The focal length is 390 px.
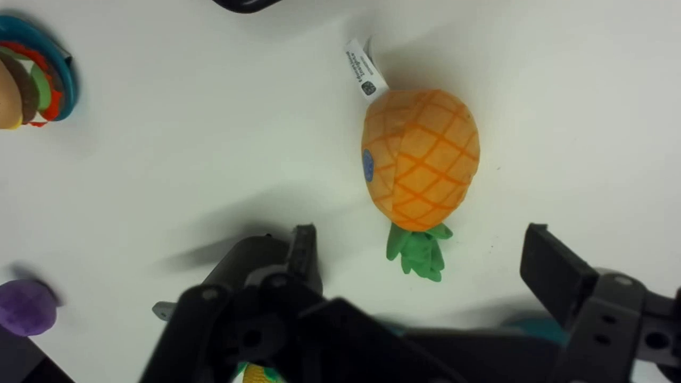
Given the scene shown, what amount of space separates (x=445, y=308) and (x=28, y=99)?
1.442 ft

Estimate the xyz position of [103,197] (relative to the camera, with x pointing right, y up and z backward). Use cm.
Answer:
(-27.6, -0.5, -45.2)

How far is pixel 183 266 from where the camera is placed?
18.77 inches

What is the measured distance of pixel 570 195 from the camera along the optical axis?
1.010 ft

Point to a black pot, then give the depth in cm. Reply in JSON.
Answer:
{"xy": [250, 260], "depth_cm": 35.3}

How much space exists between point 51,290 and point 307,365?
26.20 inches

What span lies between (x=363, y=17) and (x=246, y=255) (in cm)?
22.5

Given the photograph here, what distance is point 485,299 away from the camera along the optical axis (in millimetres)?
384

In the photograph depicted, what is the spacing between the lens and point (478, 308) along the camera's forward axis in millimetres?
393

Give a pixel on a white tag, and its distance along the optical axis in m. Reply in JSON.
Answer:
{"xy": [367, 69], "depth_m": 0.269}

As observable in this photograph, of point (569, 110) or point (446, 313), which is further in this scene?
point (446, 313)

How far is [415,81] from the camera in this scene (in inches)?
11.47

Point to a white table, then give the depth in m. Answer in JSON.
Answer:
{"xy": [159, 138], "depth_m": 0.385}

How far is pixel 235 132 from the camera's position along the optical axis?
358mm

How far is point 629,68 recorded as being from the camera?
9.97 inches

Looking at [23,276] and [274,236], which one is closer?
[274,236]

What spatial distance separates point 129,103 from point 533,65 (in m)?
0.350

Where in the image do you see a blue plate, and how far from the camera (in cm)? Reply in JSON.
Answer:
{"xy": [68, 88], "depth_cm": 37.1}

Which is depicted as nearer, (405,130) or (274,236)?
(405,130)

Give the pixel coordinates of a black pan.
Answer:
(245,4)

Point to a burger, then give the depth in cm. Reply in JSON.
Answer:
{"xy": [32, 85], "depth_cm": 35.0}

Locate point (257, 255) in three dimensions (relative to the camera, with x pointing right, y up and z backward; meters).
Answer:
(-0.078, -0.058, -0.362)

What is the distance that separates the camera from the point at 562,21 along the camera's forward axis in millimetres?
249
